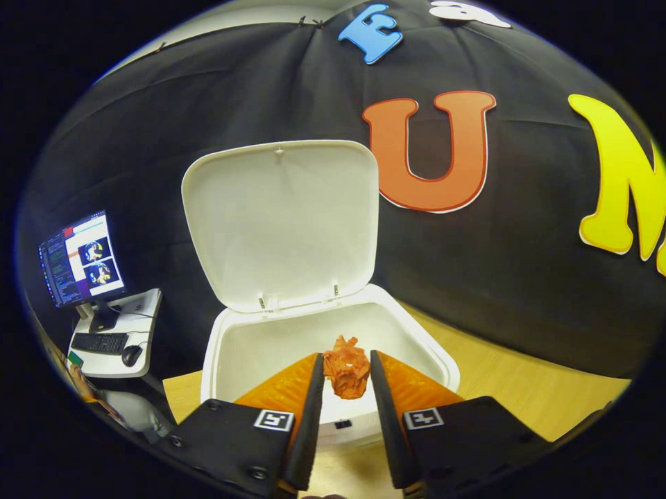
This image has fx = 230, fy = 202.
- distance between the open bin @ (x=327, y=333) and the crumpled paper @ (x=347, y=374): 0.183 meters
- the open bin @ (x=327, y=333) observed depth: 0.292 meters
- dist the point at (x=317, y=150) to the point at (x=345, y=371): 0.209 meters
- range to the point at (x=317, y=150): 0.193 meters
- the point at (x=374, y=369) camera range: 0.112 meters
- distance from the point at (x=413, y=400) to the point at (x=403, y=149): 0.476 meters
